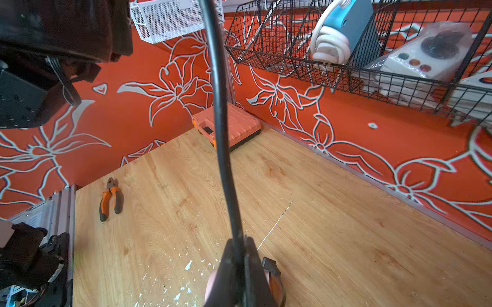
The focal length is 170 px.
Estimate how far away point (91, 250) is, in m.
0.449
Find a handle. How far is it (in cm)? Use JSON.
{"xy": [105, 201], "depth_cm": 53.9}
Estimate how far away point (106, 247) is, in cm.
44.7
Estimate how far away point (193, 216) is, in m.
0.476
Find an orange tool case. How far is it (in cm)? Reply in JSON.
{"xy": [245, 125], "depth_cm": 65.1}
